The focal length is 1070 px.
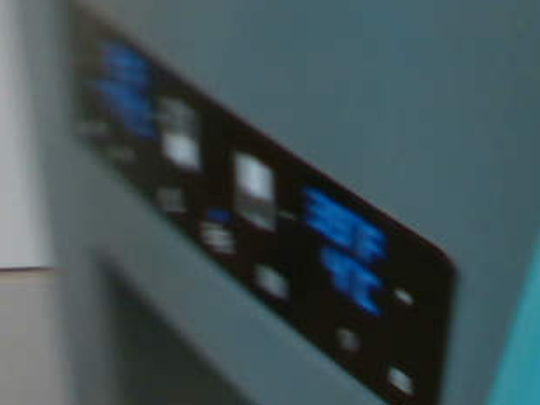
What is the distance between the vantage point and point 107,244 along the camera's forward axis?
21.2 cm

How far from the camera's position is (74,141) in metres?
0.21

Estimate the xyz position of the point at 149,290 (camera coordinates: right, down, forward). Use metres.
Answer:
(-0.023, 0.017, 0.206)

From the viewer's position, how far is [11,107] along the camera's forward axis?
47.4 centimetres

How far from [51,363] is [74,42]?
37.3 cm

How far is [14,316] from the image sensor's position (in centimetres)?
52.7

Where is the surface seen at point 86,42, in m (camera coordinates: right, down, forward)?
(-0.032, -0.028, 0.192)

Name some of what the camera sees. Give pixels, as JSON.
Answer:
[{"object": "black control panel", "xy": [262, 230]}, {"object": "fridge door", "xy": [386, 0]}]

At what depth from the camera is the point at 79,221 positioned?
218 millimetres

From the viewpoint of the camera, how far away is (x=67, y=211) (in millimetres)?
221

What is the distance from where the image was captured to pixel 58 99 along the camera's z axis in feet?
0.68

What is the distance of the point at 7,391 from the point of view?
0.55 metres
